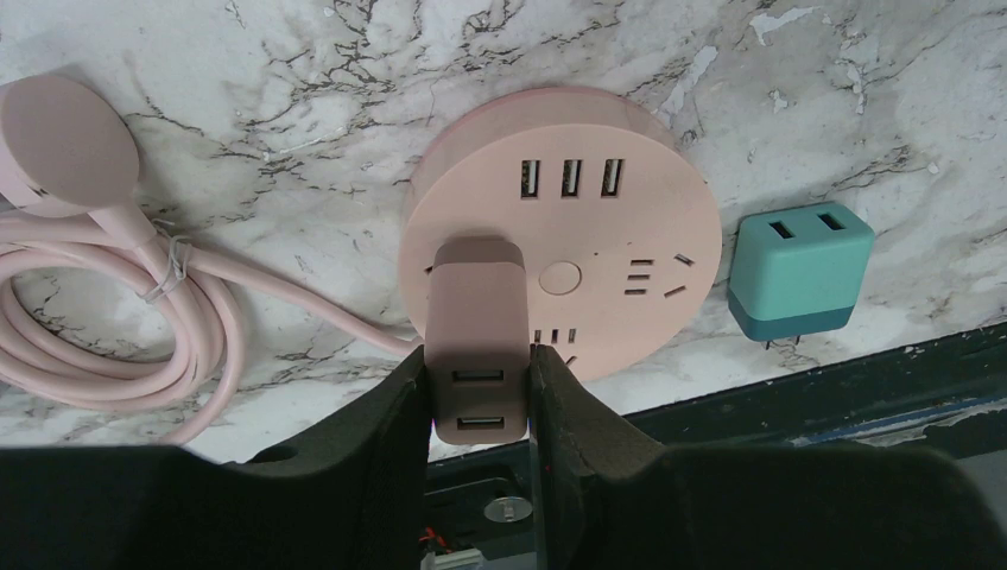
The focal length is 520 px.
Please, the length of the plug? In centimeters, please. 6.0cm
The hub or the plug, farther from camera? The hub
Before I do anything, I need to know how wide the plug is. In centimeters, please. 2.5cm
